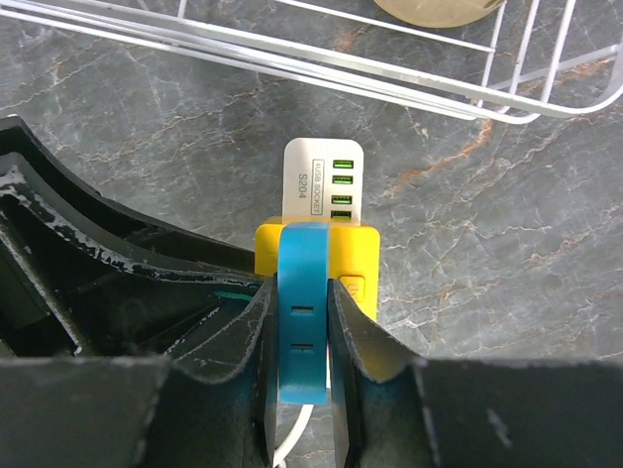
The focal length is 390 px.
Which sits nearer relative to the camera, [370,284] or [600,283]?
[370,284]

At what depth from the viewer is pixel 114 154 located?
265 millimetres

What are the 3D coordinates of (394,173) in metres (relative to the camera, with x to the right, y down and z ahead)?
(0.057, -0.042, 0.267)

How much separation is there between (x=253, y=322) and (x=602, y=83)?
0.964 feet

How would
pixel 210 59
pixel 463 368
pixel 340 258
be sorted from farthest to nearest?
pixel 210 59 → pixel 340 258 → pixel 463 368

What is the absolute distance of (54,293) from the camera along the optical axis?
97mm

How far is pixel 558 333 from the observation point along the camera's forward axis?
27.8cm

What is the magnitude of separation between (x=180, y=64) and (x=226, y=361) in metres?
0.240

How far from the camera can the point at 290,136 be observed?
0.866 feet

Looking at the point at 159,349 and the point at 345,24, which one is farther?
the point at 345,24

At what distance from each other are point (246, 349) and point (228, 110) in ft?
0.700

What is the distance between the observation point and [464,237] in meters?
0.271

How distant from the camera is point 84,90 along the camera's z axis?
0.855 ft

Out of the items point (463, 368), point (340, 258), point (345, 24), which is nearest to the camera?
point (463, 368)

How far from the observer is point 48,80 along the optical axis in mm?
260

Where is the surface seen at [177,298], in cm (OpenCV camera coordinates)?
(-4.8, 2.3, 13.8)

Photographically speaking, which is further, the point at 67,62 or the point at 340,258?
the point at 67,62

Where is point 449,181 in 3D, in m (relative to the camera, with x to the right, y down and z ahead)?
(0.095, -0.036, 0.267)

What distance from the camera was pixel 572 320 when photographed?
0.277 metres

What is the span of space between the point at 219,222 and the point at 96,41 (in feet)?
0.481

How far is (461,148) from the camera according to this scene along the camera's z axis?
26.5cm

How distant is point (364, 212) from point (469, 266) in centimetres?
8.4

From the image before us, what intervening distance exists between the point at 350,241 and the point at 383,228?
3.95 inches
